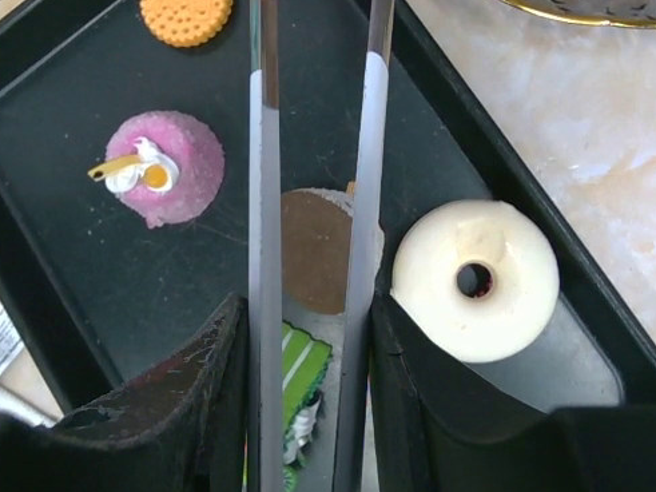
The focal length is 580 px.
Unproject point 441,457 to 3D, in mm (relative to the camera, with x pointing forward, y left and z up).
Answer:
(33, -6, -12)

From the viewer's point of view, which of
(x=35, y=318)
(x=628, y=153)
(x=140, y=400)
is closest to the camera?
(x=140, y=400)

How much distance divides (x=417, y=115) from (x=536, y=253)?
0.087 meters

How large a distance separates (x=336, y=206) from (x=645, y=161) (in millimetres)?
145

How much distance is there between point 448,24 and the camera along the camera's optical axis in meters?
0.273

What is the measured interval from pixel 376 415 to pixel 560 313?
213 millimetres

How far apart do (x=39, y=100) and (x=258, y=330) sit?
25.7cm

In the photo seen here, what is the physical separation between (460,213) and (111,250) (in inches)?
7.05

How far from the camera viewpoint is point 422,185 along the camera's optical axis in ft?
0.899

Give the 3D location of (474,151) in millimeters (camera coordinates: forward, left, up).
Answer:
(262, -67, 43)

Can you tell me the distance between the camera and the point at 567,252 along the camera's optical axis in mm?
243

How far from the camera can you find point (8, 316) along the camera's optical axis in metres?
0.285

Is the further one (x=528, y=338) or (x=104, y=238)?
(x=104, y=238)

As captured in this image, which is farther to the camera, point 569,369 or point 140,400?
point 569,369

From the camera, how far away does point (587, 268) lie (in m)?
0.239

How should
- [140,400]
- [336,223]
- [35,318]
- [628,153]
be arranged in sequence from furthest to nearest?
[35,318]
[628,153]
[336,223]
[140,400]

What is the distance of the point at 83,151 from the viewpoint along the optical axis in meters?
0.305

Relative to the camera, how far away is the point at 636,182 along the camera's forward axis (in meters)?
0.258

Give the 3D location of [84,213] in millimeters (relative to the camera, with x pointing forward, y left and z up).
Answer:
(304, 128, 17)

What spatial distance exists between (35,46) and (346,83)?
6.57 inches

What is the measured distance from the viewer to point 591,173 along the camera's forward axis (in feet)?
0.858

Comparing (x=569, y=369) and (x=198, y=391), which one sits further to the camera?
(x=569, y=369)

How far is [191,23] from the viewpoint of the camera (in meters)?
0.282
